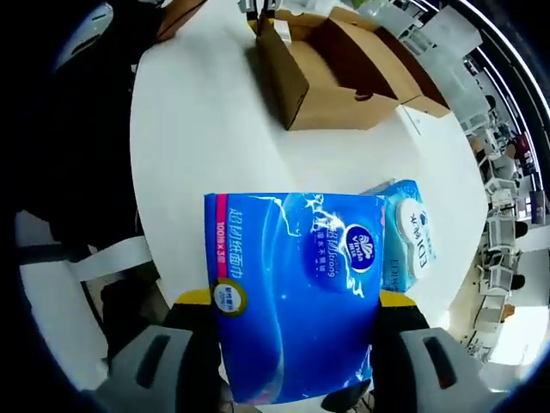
Give me the depth of the point at (296, 342).
1) 3 inches
2) 2 inches
1
closer one? the point at (306, 349) / the point at (158, 262)
1) the point at (158, 262)
2) the point at (306, 349)
2
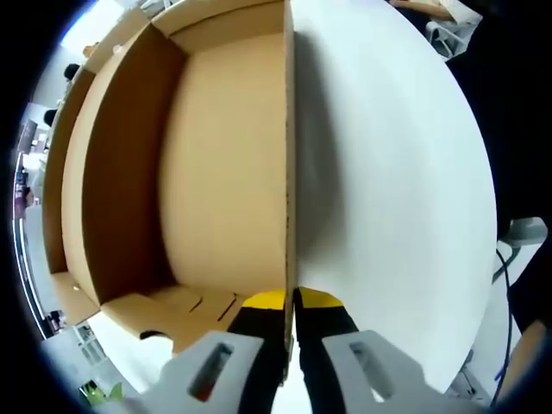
Give me the depth of the point at (348, 128).
1) 5 inches
2) 9 inches
1
closer one? the point at (416, 188) / the point at (165, 164)
1) the point at (416, 188)
2) the point at (165, 164)
1
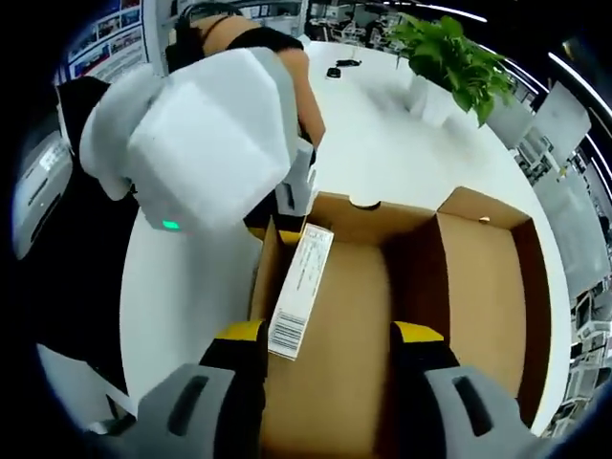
Give me the depth of the point at (452, 125).
1) 19 inches
2) 32 inches
1
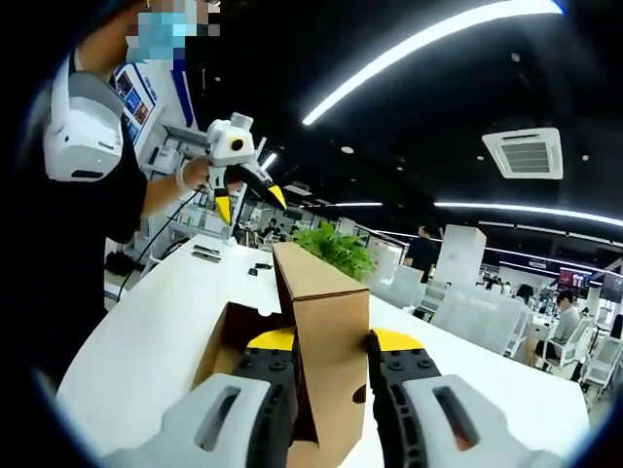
Give me the depth of the point at (461, 202).
1) 1423 inches
2) 138 inches
3) 300 inches
4) 654 inches
2
